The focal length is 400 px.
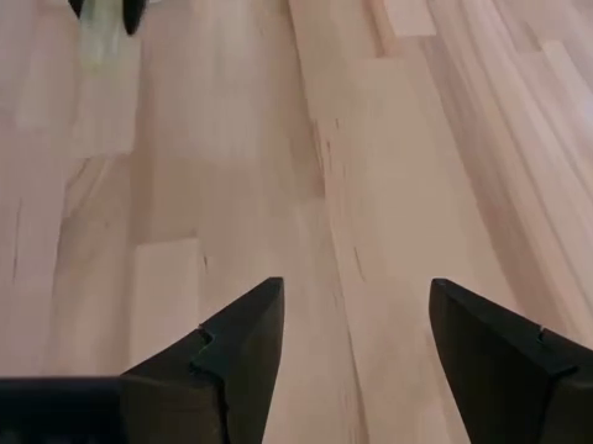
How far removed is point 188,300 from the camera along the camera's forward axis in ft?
0.856

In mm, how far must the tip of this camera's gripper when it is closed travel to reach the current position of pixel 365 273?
162

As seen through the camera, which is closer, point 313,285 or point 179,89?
point 313,285

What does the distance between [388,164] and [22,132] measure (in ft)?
0.939

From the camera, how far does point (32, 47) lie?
0.367m

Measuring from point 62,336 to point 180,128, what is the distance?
16.9cm

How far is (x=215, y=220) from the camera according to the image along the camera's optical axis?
11.28 inches

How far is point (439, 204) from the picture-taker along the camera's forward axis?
0.951 feet

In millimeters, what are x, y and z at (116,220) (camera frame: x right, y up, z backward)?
(-125, 1, -288)

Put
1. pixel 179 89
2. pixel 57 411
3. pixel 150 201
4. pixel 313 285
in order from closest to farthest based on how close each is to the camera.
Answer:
1. pixel 57 411
2. pixel 313 285
3. pixel 150 201
4. pixel 179 89

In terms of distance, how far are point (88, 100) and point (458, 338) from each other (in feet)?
1.148

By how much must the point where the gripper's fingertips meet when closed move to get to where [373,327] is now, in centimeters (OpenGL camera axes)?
(3.1, -4.9, -14.3)

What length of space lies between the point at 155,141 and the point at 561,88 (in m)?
0.355

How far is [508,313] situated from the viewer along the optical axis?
7.9 cm

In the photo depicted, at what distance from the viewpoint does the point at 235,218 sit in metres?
0.287

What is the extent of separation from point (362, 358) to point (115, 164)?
0.748 feet

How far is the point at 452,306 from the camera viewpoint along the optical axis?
8.7 centimetres

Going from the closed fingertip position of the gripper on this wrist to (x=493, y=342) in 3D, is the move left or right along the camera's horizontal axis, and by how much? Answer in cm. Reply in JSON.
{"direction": "right", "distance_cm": 1.8}

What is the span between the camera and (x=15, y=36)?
373 mm

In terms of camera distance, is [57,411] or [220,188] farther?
[220,188]

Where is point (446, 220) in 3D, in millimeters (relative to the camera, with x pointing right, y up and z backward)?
(110, 1, -284)

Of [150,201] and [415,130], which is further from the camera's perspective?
[415,130]

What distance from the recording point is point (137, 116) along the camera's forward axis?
1.082 feet

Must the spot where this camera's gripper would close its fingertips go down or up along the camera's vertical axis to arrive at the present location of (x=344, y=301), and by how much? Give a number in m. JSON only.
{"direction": "down", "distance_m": 0.033}

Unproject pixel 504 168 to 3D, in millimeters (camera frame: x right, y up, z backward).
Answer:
(165, 43, -303)

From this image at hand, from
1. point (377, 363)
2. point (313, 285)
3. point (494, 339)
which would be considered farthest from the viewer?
point (313, 285)

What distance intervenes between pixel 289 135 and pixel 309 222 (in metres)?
0.080
